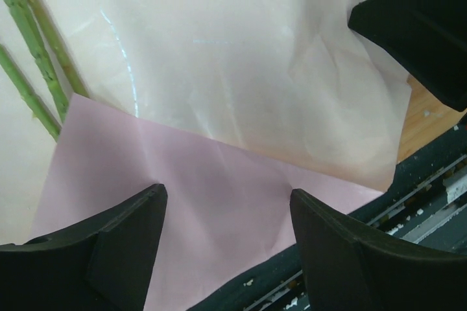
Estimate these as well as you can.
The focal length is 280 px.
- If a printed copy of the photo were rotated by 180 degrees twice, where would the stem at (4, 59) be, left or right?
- Left.
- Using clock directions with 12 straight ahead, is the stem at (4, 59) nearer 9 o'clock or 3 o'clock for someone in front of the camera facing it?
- 3 o'clock.
